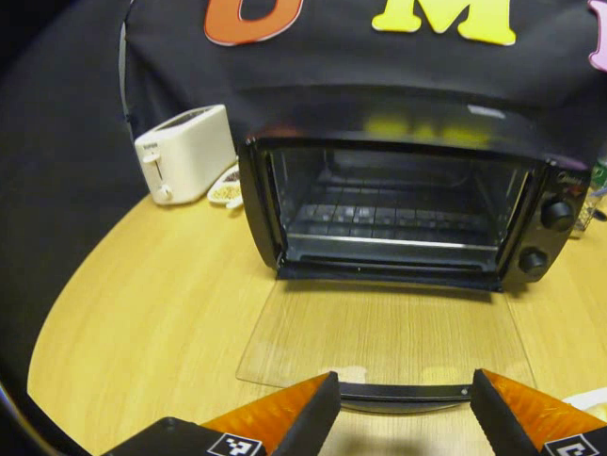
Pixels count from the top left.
Give me the depth of the toaster @ (184, 154).
A. 199.2cm B. 125.4cm C. 79.0cm D. 49.7cm
D
Please compute the straight-line distance between the door handle @ (405, 393) and the toaster @ (184, 154).
A. 92.4cm B. 51.4cm
B
Is the door handle @ (405, 393) or pixel (272, 437) the nearer one?
A. pixel (272, 437) B. the door handle @ (405, 393)
A
distance camera pixel (597, 127)
A. 43.5cm B. 92.2cm
A
Which lies at the greater depth: pixel (356, 322) or pixel (554, 133)?
A. pixel (554, 133) B. pixel (356, 322)
A
Is pixel (321, 73) less than 30cm from the camera?
A. No B. Yes
A
Q: distance between pixel (495, 104) and pixel (597, 127)?
A. 51.5cm B. 28.8cm C. 16.1cm
B
Seen from the camera, which is farther off, pixel (397, 414) or pixel (495, 104)?
A. pixel (397, 414) B. pixel (495, 104)
B
